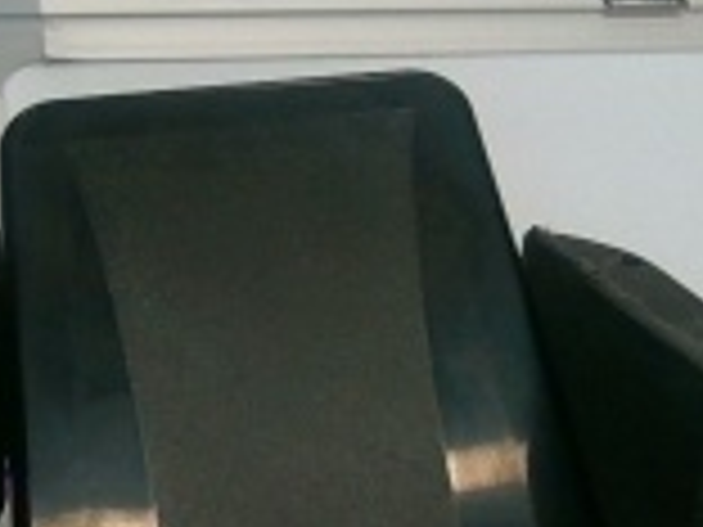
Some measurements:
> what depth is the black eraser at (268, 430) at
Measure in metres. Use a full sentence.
The depth of the black eraser at (268, 430) is 0.075 metres.
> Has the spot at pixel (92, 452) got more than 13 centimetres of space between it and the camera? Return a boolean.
False
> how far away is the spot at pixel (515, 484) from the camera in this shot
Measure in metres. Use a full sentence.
Relative to the camera, the spot at pixel (515, 484) sits at a depth of 0.078 metres.
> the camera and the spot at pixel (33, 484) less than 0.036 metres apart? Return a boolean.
False
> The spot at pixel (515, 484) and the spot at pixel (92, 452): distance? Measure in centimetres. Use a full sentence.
The Euclidean distance from the spot at pixel (515, 484) to the spot at pixel (92, 452) measures 3.2 centimetres.
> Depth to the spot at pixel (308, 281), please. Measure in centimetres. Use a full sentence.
From where the picture was taken, the spot at pixel (308, 281) is about 8.2 centimetres away.
